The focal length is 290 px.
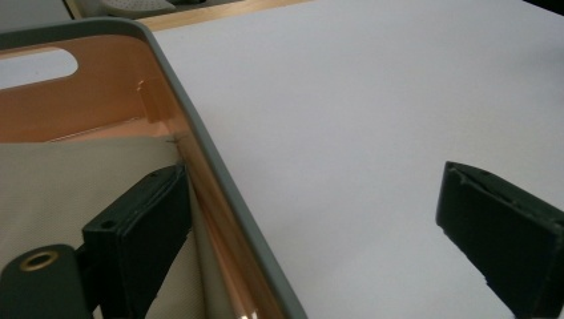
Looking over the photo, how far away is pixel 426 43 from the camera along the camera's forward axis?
1.267 feet

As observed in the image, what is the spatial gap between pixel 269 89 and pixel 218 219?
17.8 cm

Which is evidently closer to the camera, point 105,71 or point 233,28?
point 105,71

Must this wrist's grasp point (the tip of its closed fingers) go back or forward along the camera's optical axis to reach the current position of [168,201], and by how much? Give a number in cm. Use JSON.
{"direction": "back", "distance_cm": 3.4}

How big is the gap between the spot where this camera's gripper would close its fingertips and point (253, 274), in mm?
44

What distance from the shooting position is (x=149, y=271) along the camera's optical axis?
7.1cm

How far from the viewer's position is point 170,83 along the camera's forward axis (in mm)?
159

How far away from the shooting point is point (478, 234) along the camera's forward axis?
0.250 ft

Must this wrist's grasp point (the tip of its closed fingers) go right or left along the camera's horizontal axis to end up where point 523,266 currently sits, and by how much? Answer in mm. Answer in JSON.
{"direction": "right", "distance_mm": 45}

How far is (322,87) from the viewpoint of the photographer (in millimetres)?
311

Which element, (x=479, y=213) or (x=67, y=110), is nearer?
(x=479, y=213)

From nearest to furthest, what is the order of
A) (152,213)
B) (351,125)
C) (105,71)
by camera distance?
(152,213) < (105,71) < (351,125)

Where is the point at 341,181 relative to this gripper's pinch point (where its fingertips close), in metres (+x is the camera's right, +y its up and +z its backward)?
(0.037, -0.010, -0.117)

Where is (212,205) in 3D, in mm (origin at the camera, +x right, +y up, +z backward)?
(-42, -27, -172)

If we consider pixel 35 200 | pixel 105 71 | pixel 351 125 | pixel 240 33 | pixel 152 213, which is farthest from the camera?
pixel 240 33

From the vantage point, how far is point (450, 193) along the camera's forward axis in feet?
0.279

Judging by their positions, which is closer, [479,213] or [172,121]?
[479,213]

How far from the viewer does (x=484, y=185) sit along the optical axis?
74 mm

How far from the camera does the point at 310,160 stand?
244mm

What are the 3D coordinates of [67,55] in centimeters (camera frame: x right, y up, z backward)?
(-24.9, 12.1, -33.1)

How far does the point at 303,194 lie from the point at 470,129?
0.183 meters

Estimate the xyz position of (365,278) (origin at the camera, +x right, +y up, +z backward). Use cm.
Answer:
(5.2, -7.5, -18.2)

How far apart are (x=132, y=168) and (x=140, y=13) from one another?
1712 mm

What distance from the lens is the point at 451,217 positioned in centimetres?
8.6

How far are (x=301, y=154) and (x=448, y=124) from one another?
0.503ft

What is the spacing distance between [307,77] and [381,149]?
12.2 centimetres

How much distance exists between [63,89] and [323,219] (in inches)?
8.74
